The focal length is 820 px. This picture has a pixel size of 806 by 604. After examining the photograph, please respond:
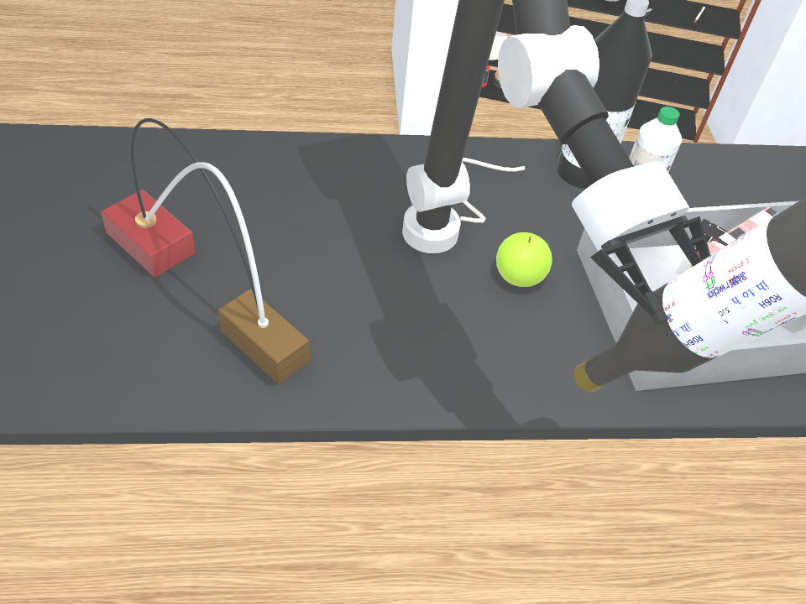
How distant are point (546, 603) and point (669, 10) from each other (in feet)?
6.29

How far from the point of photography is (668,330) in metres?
0.69

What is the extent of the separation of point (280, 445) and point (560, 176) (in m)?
1.02

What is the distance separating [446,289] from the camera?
1.19 meters

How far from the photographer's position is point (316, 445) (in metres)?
2.02

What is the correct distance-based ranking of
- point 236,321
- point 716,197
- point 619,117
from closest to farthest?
point 236,321 → point 619,117 → point 716,197

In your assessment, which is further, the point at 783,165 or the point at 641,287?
the point at 783,165

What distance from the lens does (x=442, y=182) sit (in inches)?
44.81

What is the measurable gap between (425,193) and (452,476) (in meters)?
1.03

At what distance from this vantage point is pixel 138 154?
51.86 inches

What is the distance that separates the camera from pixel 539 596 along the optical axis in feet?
5.97

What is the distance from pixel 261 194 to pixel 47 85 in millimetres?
1929

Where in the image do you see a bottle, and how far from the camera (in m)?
(714, 304), 0.652 m

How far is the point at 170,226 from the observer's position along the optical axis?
1.16 metres

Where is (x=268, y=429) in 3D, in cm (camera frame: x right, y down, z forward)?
(-16.6, 15.7, 101.6)

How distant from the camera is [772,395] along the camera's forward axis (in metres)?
1.11

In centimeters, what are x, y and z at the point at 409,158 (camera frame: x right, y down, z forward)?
(1.0, -23.7, 136.6)

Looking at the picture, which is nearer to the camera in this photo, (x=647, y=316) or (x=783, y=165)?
(x=647, y=316)
